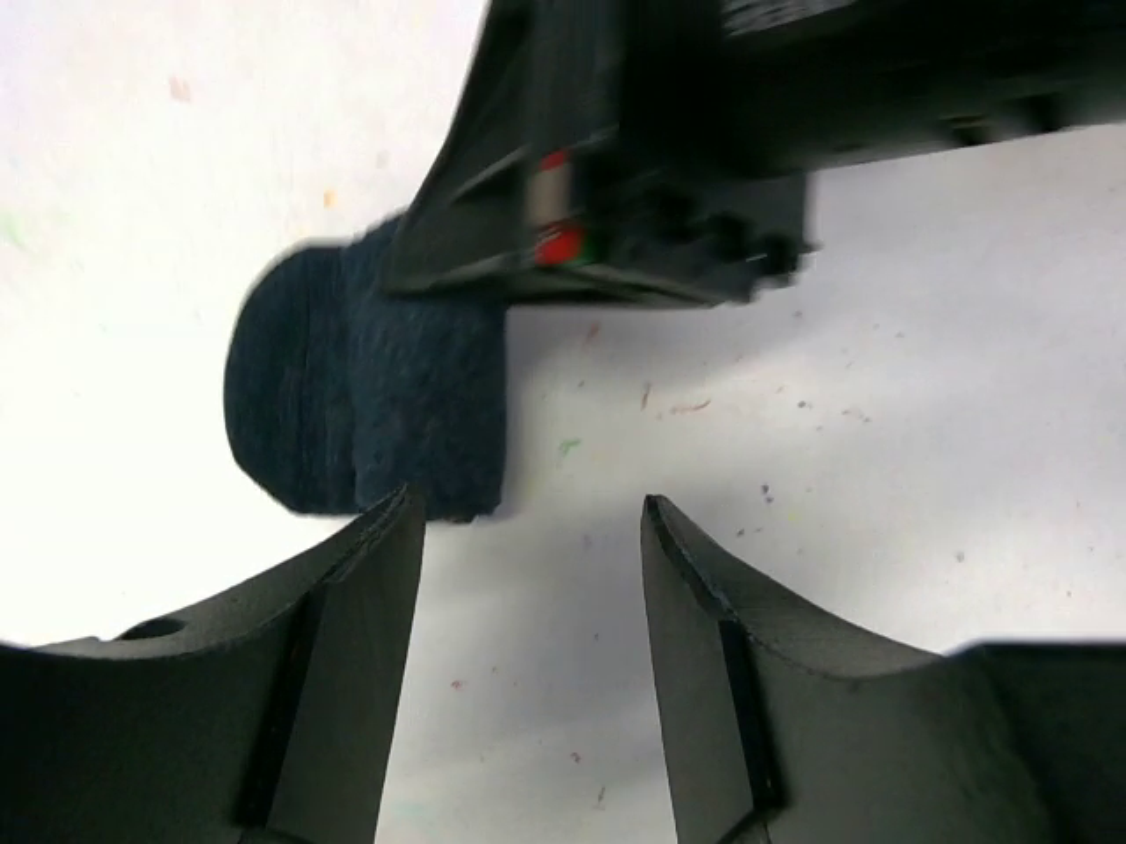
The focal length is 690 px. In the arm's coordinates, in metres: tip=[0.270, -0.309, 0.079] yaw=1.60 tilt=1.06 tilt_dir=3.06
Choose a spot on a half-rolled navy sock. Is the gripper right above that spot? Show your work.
Half-rolled navy sock: pixel (361, 394)
Where the gripper would land: (501, 519)
Error right in the picture ≈ -0.042 m
Error up in the picture ≈ 0.032 m
Picture right, in the arm's axes = (cos(yaw), sin(yaw)) = (cos(1.60), sin(1.60)) = (-0.029, 1.000)
Picture up, in the arm's axes = (-sin(yaw), cos(yaw)) = (-1.000, -0.029)
Move = error right × picture right + error up × picture up = -0.042 × (-0.029, 1.000) + 0.032 × (-1.000, -0.029) = (-0.031, -0.043) m
Target = tip + move = (0.270, -0.309) + (-0.031, -0.043) = (0.239, -0.352) m
Length of the move = √((-0.031)² + (-0.043)²) = 0.053 m
Lined up (within 0.02 m)? 0.053 ≥ 0.02, so no
